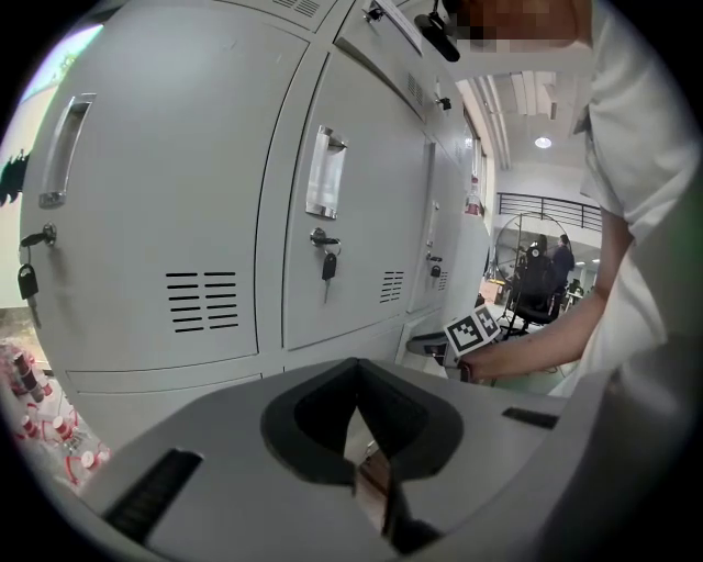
- the surface at 224,248 camera range: 13.1 centimetres
- camera depth of the surface at 305,299: 20.1 centimetres
- measured depth of the surface at 300,132: 14.1 centimetres
- farther one between the surface at 254,291 and the surface at 442,295: The surface at 442,295
- distance camera to the surface at 240,270: 14.6 centimetres
